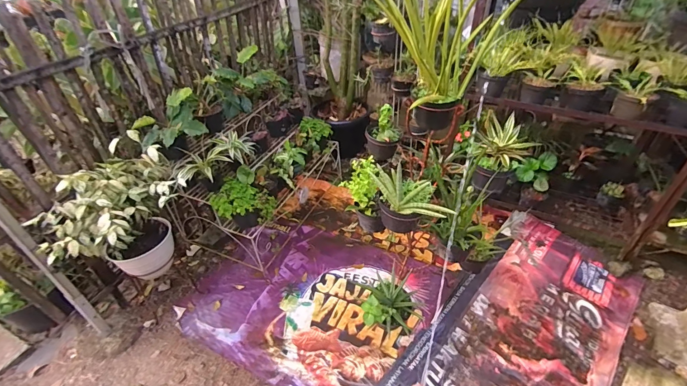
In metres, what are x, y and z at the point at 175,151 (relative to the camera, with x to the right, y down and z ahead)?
(-0.847, -0.206, 1.641)

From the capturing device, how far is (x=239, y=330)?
1666 millimetres

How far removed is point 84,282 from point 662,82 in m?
3.228

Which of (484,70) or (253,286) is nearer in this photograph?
(484,70)

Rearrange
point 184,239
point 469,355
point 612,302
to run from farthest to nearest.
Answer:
1. point 184,239
2. point 612,302
3. point 469,355

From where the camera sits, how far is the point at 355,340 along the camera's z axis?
1645mm

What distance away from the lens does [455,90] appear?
3.502 ft

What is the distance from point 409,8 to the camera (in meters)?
0.916

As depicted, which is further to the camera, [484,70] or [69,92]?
[484,70]

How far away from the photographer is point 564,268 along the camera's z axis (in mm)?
1943

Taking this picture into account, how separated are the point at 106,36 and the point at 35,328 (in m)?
1.469

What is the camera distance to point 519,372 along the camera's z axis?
1514mm

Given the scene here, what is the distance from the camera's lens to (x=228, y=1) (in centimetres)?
203.6

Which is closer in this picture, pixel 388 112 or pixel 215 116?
pixel 388 112

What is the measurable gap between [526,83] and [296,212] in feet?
5.306

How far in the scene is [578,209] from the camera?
7.073 feet

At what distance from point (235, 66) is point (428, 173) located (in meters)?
1.556

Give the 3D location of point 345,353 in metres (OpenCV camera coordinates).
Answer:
(0.006, 0.776, 1.597)

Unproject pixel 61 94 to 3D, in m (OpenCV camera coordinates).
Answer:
(-1.169, -0.408, 1.342)

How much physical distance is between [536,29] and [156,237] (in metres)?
2.248

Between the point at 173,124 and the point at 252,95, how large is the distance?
0.600 m

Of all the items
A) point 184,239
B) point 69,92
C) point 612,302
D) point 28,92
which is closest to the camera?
point 28,92

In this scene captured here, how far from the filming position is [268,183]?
1.802 metres
